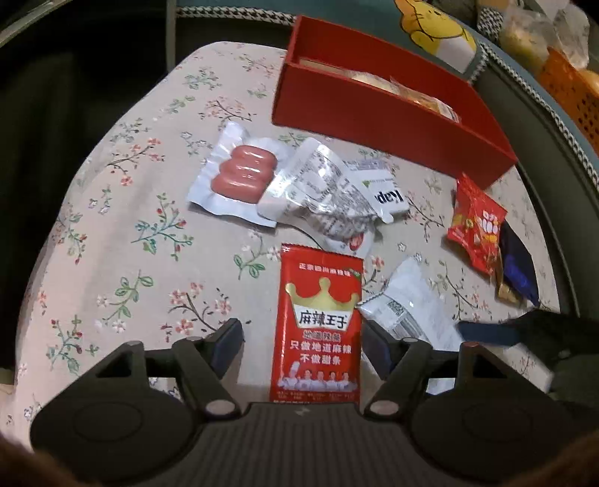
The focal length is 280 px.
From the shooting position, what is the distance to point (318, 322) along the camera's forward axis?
0.567ft

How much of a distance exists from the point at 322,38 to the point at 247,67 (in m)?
0.12

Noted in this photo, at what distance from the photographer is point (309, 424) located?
5.5 cm

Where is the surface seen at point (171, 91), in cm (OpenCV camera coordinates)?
(-14.2, -18.4, 24.1)

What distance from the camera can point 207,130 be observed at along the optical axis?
0.746 feet

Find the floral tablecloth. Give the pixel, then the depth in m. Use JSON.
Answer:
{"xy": [131, 225], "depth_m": 0.175}

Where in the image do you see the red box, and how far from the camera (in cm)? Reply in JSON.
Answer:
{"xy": [374, 116], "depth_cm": 23.0}

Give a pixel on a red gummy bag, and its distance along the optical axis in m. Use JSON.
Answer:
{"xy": [476, 229], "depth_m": 0.231}

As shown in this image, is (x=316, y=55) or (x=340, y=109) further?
(x=316, y=55)

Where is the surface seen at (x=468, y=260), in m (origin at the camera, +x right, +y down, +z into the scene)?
(0.167, 0.001, 0.244)

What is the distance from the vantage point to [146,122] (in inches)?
8.49

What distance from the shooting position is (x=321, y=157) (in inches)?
7.38

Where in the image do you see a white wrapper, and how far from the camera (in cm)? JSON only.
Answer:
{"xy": [382, 191], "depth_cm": 22.3}

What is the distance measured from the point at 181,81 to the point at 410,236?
11.75 inches

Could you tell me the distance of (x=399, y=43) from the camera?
42.8cm

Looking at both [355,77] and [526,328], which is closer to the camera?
[526,328]

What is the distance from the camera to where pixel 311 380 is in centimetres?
15.8

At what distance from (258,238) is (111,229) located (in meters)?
0.11

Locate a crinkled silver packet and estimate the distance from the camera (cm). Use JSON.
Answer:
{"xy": [322, 199], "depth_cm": 18.7}

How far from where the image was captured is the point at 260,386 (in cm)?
15.8

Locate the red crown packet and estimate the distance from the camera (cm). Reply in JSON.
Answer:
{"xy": [318, 330], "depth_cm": 17.1}

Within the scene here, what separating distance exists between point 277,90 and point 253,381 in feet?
0.75
